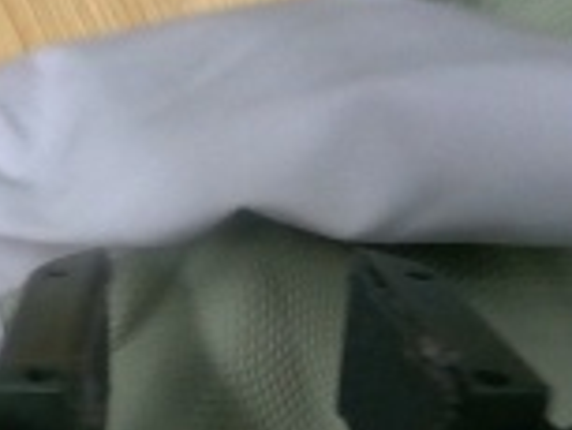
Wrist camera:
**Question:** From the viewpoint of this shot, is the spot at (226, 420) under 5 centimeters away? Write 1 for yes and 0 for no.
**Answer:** 0

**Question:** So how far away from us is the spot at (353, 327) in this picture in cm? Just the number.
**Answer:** 9.6

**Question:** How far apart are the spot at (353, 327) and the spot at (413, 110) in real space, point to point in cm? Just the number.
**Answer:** 3.3

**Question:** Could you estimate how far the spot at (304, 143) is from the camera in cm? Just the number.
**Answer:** 9.7

